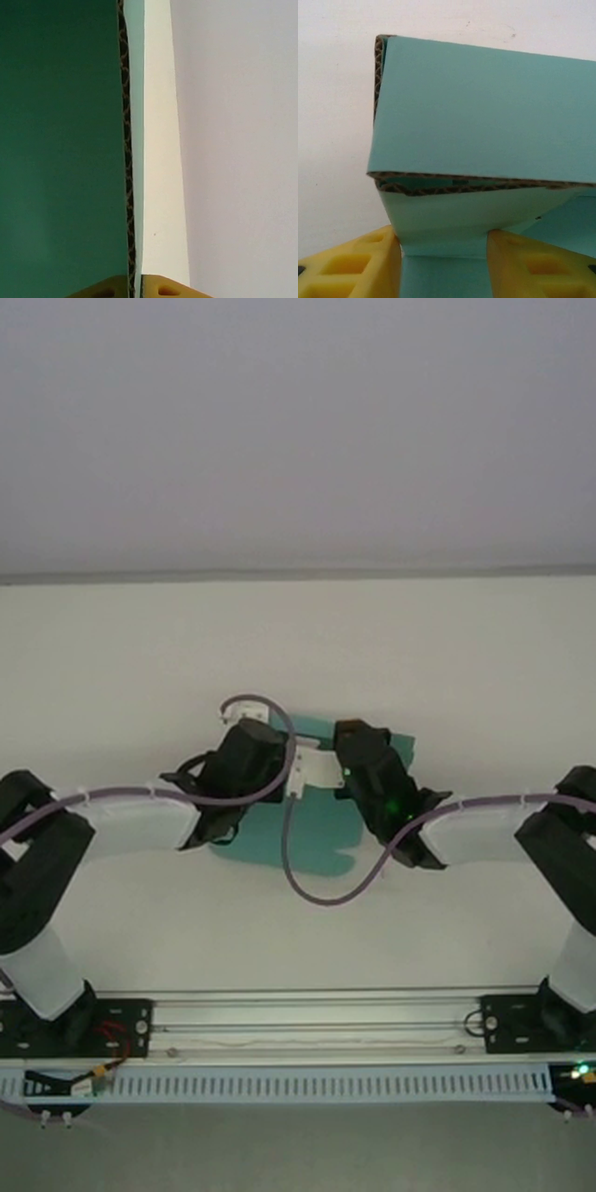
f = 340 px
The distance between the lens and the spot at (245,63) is 45.6 cm.
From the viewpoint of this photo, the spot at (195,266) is 50.8 cm away.
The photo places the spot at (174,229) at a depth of 44.6 cm.
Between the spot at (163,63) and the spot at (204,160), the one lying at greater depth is the spot at (204,160).
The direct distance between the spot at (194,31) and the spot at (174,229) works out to 26.9 cm.
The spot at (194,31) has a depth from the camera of 47.0 cm.
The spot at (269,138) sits 45.6 cm from the camera.
